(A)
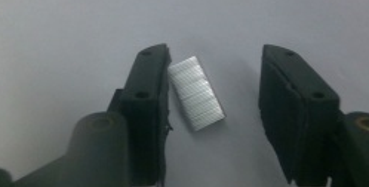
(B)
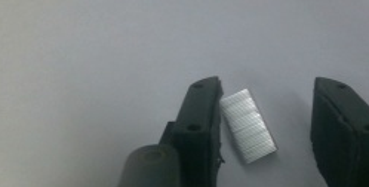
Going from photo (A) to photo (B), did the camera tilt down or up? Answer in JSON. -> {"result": "up"}
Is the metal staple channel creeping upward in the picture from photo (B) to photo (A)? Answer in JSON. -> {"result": "yes"}
